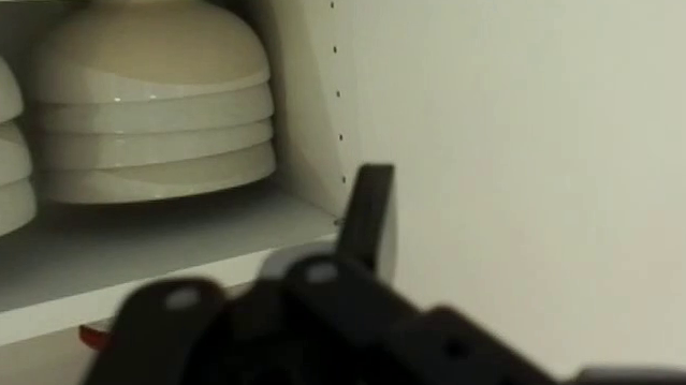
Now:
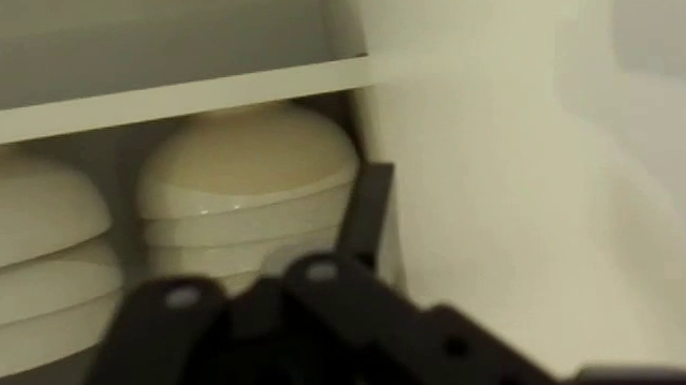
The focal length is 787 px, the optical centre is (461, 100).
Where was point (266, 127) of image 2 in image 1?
[188, 20]
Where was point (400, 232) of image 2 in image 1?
[332, 133]
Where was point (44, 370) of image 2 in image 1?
out of view
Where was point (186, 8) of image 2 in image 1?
out of view
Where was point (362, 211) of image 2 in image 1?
on the gripper
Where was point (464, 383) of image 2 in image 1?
on the gripper
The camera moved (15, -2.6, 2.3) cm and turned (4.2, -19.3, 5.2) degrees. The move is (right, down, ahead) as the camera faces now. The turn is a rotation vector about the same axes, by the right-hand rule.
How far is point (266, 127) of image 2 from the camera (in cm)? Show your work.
Same point in image 1: (188, 20)
Lens distortion: small
Without the rotation = (188, 20) rotated by (-4.2, 19.3, -5.2) degrees = (460, 93)
Parallax in x = 460 - 266 = 194 px
Pixels from centre = 460 - 461 = -1 px
Depth = (focal length * move right - pixels from centre * move ahead) / parallax = (787 * 15 - (-1) * 2.3) / 194 = (11805 - (-2.3)) / 194 = 11807.3 / 194 = 60.9 cm
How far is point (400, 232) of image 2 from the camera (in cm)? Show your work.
Same point in image 1: (332, 133)
Lens distortion: small
Without the rotation = (332, 133) rotated by (-4.2, 19.3, -5.2) degrees = (606, 191)
Parallax in x = 606 - 400 = 206 px
Pixels from centre = 606 - 461 = 145 px
Depth = (focal length * move right - pixels from centre * move ahead) / parallax = (787 * 15 - 145 * 2.3) / 206 = (11805 - 333.5) / 206 = 11471.5 / 206 = 55.7 cm
